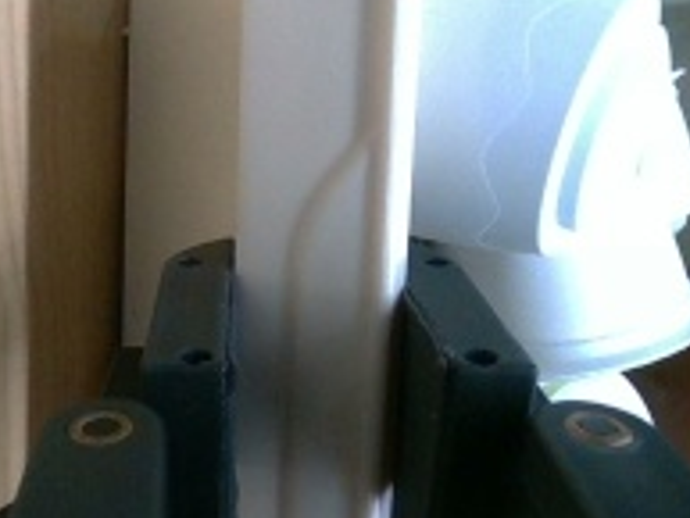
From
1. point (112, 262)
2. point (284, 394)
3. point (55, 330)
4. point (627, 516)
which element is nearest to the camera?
point (627, 516)

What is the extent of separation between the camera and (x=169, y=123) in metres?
0.110

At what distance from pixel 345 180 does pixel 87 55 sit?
5.4 cm

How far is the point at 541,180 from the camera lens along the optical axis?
102 mm

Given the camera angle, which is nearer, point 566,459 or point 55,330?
point 566,459

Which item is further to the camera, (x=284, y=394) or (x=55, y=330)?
(x=55, y=330)

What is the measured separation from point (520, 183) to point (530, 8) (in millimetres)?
22

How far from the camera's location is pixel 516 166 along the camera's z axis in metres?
0.102

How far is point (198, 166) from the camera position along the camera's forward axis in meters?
0.104

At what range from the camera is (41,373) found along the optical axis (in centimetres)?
10.5

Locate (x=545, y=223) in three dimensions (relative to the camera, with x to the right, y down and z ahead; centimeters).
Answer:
(2.5, -0.5, 10.4)

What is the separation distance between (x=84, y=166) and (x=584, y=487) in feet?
0.267

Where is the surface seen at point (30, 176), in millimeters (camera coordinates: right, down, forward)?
(-47, -12, 110)

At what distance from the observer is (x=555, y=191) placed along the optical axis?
0.104m

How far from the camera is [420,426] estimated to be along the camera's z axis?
8.0cm

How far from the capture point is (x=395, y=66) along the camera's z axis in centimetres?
7.9

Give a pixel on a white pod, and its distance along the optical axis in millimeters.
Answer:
(545, 151), 101 millimeters
